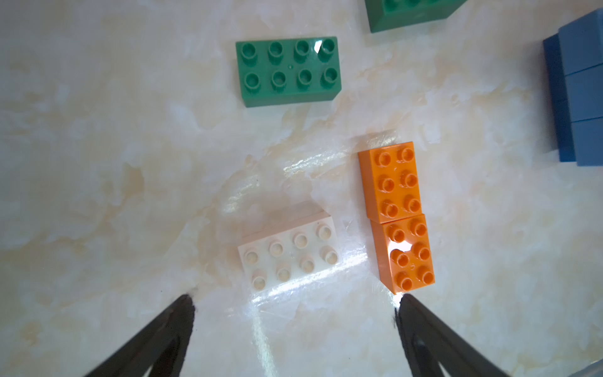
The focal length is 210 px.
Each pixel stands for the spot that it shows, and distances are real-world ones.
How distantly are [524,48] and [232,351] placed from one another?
12.68 inches

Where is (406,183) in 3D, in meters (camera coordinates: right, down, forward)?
(0.074, -0.001, 0.143)

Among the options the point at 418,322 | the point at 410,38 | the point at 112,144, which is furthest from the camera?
the point at 410,38

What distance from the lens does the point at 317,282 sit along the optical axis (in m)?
0.162

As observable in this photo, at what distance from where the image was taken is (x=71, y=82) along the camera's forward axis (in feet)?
0.443

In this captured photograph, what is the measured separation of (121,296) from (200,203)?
0.080m

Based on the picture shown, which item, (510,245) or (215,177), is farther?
(510,245)

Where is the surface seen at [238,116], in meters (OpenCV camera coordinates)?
(-0.042, -0.045, 0.149)

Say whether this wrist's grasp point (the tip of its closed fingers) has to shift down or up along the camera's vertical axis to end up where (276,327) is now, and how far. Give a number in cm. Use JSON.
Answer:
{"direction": "down", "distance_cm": 5.0}

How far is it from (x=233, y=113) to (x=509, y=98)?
22.2cm

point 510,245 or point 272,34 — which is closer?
point 272,34

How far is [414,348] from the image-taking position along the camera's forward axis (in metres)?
0.084

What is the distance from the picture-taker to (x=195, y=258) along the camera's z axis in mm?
149

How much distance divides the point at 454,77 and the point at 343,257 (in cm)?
15.9

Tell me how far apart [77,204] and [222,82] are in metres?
0.122

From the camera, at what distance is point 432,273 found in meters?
0.148

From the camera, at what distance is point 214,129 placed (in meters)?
0.147

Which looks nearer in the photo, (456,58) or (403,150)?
(403,150)

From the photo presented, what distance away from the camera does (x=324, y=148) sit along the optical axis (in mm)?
157

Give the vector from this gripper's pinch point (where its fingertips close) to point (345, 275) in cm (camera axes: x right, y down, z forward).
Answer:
(3.7, 1.6, 6.9)

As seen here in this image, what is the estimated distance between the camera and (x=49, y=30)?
0.434ft

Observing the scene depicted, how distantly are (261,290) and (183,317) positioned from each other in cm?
5.8

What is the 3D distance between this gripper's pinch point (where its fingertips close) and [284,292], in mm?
69

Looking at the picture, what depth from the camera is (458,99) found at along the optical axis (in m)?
0.169

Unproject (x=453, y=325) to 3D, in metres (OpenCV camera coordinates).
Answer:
(0.131, 0.111, 0.178)

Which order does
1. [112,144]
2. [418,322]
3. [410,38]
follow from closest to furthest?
[418,322], [112,144], [410,38]

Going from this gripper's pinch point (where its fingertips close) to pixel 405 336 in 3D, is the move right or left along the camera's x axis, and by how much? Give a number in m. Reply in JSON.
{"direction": "right", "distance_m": 0.046}
